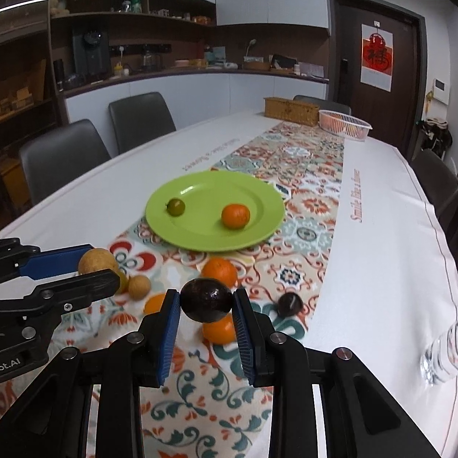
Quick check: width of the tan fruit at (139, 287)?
About 2.7 centimetres.
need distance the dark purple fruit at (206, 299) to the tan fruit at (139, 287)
About 14.6 centimetres.
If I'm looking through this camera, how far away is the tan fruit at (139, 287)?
About 23.5 centimetres.
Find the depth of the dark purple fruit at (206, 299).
About 11.1 centimetres.
